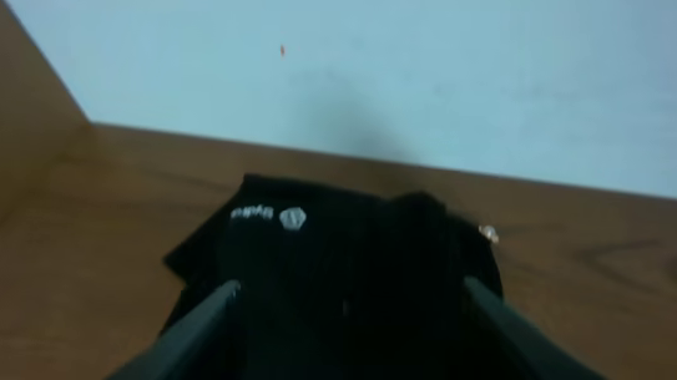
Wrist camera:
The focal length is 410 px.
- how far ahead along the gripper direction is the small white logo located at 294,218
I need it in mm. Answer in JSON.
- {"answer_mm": 248}
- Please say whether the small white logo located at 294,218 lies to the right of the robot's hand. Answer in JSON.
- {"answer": false}
